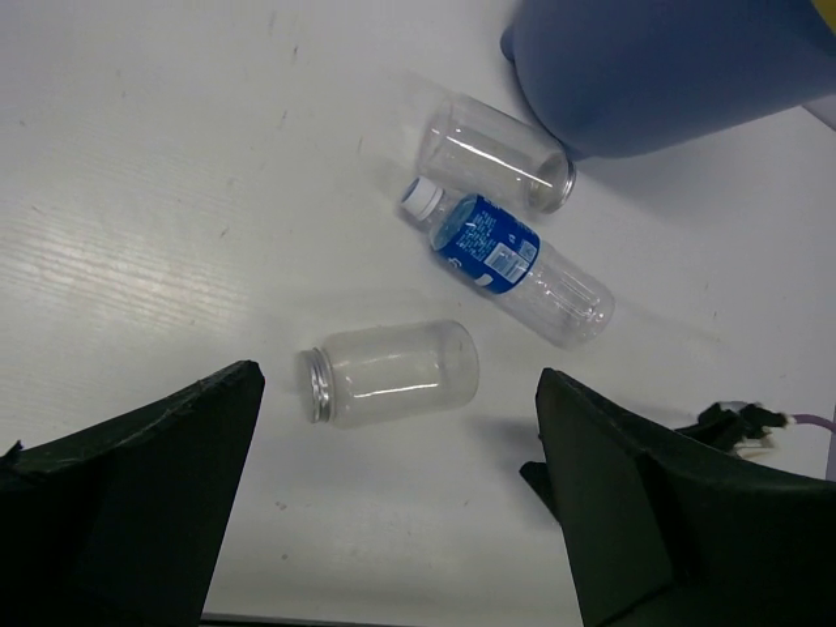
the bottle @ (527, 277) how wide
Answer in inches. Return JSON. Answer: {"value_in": 2.4}
